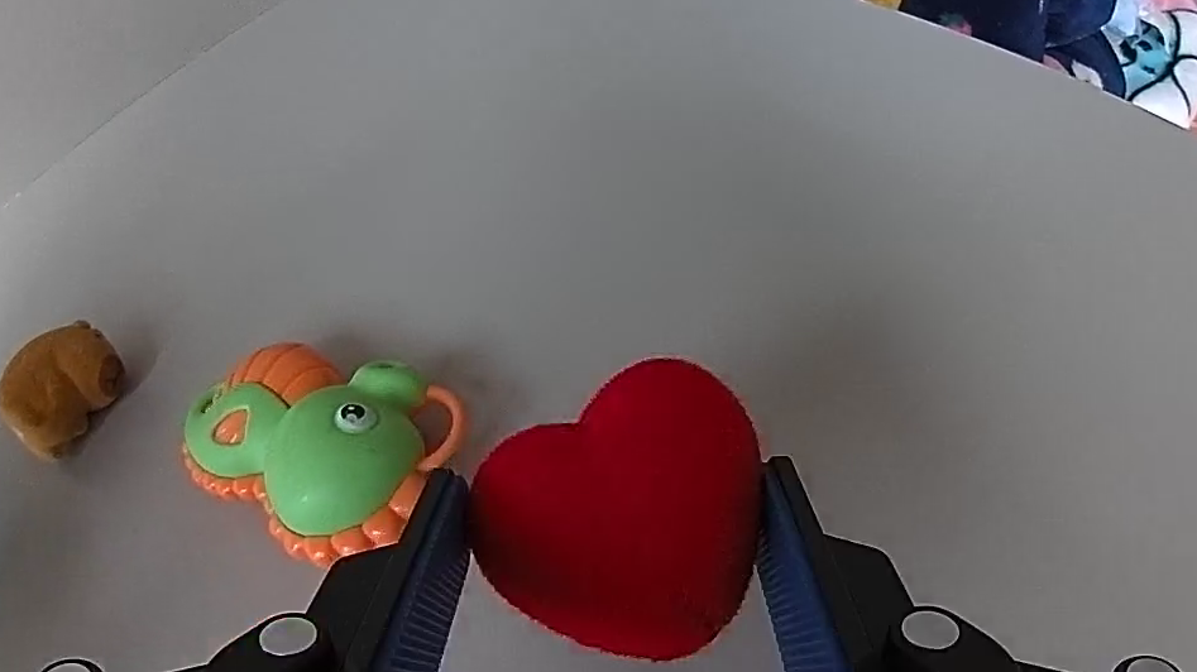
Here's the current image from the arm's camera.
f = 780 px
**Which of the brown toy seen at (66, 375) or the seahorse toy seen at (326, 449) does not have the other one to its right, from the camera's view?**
the seahorse toy

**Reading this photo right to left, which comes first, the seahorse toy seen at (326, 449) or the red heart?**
the red heart

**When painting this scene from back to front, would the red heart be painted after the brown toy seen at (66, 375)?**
yes

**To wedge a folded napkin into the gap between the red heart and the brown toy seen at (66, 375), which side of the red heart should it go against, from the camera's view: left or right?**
left

